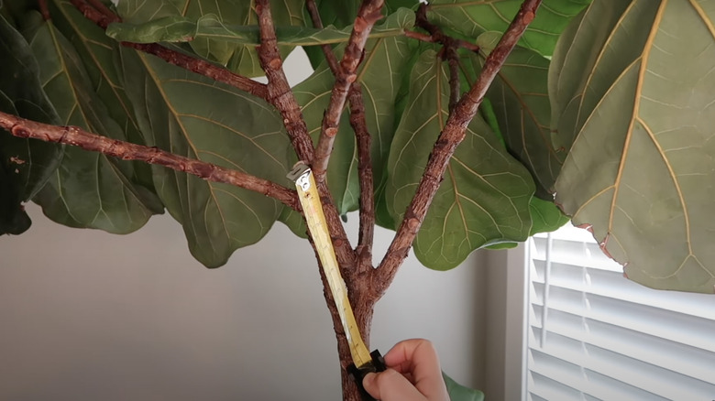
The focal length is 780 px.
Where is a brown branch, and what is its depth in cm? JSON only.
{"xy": [363, 178], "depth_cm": 95.4}
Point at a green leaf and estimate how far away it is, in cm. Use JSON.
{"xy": [233, 33], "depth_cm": 77.5}
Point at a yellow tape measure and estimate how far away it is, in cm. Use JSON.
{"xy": [328, 260], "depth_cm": 83.0}
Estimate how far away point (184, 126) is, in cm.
99.6
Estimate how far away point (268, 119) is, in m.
1.00
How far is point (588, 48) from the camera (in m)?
0.87
